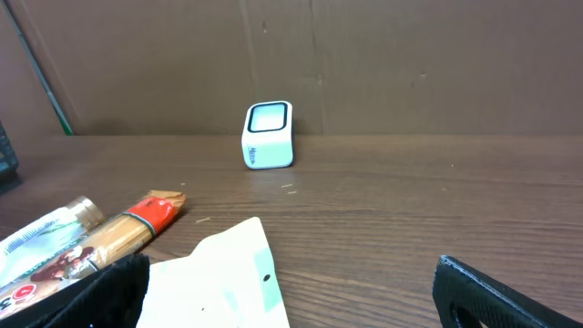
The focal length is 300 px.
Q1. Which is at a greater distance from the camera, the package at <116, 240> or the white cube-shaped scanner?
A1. the white cube-shaped scanner

